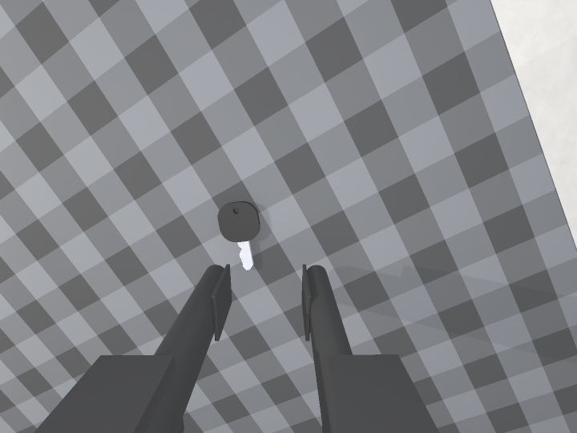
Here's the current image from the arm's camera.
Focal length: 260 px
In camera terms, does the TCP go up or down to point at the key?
up
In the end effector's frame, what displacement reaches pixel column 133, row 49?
left 7.5cm, up 12.6cm, forward 3.8cm
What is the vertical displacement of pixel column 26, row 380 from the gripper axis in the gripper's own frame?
down 11.4cm
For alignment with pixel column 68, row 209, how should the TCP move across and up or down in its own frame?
left 13.5cm, up 3.2cm
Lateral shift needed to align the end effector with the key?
left 1.8cm
